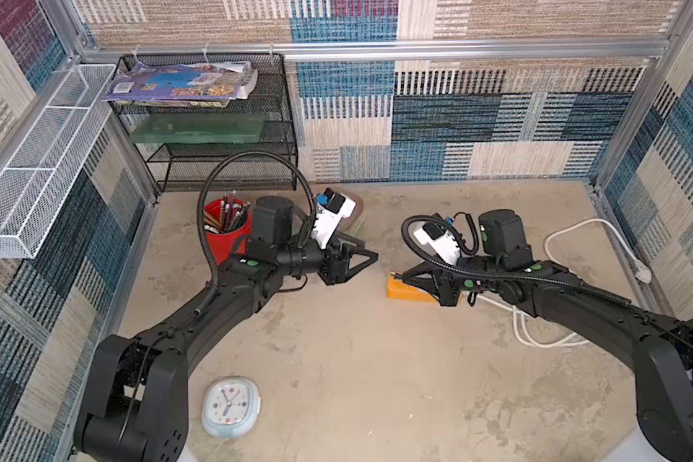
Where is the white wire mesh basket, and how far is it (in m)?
(5, 223), 0.706 m
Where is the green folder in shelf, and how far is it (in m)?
(158, 127), 1.008 m
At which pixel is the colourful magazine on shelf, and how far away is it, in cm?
(214, 84), 83.0 cm
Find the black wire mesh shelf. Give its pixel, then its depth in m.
(249, 141), 0.951 m
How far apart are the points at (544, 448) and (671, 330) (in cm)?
43.5
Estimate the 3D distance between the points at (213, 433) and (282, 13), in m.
0.786
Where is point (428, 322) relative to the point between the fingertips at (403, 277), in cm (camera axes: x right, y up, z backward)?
6.4, -10.6, -12.9
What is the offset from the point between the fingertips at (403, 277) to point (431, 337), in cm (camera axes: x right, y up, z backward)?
6.9, -13.4, -10.9
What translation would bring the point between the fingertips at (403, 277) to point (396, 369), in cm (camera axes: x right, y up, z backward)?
-0.6, -18.8, -7.6
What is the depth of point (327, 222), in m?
0.753
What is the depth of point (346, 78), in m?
1.040
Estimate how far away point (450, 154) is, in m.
1.215
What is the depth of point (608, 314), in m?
0.551
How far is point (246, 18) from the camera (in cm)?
91.7
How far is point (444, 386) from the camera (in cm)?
89.5
